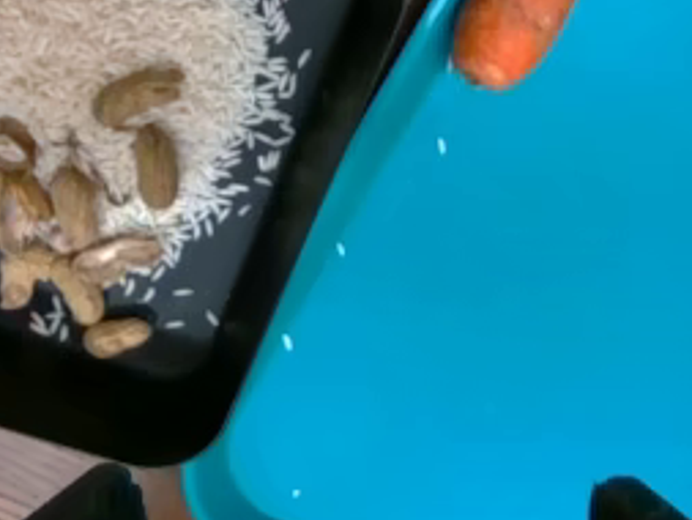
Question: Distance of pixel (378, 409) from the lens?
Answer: about 331 mm

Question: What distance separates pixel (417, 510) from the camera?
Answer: about 351 mm

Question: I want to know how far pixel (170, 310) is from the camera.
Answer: about 307 mm

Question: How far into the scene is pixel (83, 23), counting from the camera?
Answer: about 263 mm

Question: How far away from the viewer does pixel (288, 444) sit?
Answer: about 335 mm

